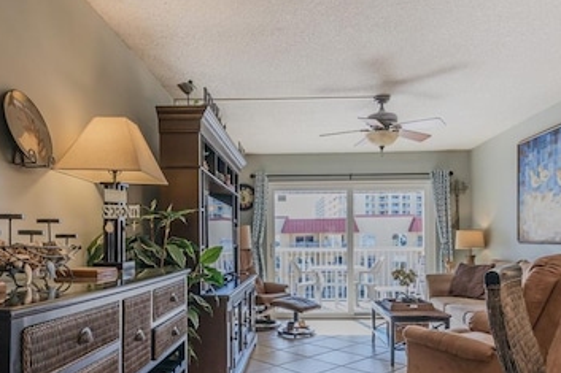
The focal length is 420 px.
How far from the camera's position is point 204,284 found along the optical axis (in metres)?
3.03

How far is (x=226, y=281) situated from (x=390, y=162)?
3781 millimetres

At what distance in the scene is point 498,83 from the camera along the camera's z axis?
151 inches

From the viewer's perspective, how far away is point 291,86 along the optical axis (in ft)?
12.6

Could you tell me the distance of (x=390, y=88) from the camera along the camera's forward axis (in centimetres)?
389

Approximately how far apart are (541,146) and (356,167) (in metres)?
2.54

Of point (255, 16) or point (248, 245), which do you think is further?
point (248, 245)

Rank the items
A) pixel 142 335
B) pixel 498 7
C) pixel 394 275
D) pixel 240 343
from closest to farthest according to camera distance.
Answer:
1. pixel 142 335
2. pixel 498 7
3. pixel 240 343
4. pixel 394 275

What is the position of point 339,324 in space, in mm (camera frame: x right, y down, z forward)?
(840, 2012, 5850)

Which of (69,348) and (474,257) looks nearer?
(69,348)

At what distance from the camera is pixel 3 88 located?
1762mm

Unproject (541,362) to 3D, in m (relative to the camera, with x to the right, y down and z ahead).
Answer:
(0.99, 0.68, 1.53)

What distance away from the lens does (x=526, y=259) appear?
4770mm

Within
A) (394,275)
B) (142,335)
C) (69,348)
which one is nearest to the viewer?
(69,348)

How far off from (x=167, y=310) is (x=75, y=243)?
2.25 feet

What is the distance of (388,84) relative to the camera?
381cm

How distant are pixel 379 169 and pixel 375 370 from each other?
3557 millimetres

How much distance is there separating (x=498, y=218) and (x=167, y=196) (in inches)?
175

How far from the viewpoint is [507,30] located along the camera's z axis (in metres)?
2.88

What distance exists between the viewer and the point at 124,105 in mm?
3002

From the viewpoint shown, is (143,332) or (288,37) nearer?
(143,332)

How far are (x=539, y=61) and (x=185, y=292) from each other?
3.13 meters

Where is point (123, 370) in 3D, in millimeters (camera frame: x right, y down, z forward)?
(-556, 654, 1411)
